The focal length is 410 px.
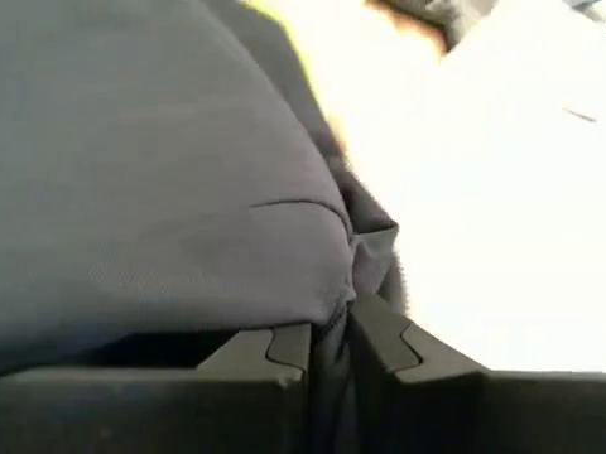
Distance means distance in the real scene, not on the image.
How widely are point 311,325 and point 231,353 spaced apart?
0.069ft

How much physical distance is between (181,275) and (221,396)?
5.1cm

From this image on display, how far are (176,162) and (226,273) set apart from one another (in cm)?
3.6

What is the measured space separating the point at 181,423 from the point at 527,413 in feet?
0.097

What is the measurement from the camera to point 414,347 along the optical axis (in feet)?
0.216

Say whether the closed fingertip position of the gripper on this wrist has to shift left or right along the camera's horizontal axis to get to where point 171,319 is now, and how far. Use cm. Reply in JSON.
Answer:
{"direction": "left", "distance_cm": 2.9}

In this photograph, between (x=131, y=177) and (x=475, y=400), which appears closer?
(x=475, y=400)

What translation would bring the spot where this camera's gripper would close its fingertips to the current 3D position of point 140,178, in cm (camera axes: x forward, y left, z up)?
(-1.1, 4.4, 3.1)

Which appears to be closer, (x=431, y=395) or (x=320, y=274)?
(x=431, y=395)

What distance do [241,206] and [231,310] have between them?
0.026m

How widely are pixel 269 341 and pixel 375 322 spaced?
2.1 centimetres

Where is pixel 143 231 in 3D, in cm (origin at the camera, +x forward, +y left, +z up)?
(8.8, 3.5, -0.1)

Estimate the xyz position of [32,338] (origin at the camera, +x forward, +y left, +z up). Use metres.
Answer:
(0.075, 0.052, -0.022)

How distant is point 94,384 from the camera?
33mm

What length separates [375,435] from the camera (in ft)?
0.227

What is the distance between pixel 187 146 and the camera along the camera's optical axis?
10.6 cm

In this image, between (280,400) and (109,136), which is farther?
(109,136)

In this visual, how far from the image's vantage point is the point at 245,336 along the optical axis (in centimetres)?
6.7

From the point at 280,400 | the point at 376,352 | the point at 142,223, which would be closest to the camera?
the point at 280,400

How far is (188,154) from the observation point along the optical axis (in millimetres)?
104

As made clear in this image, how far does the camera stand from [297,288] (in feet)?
0.275

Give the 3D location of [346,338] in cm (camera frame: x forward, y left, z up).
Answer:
(8.3, -0.9, -2.3)

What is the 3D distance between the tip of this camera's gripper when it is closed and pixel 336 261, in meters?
0.022

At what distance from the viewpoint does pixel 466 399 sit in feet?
0.140

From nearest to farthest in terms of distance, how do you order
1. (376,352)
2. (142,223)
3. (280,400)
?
(280,400) < (376,352) < (142,223)

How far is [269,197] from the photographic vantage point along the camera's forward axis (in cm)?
9.6
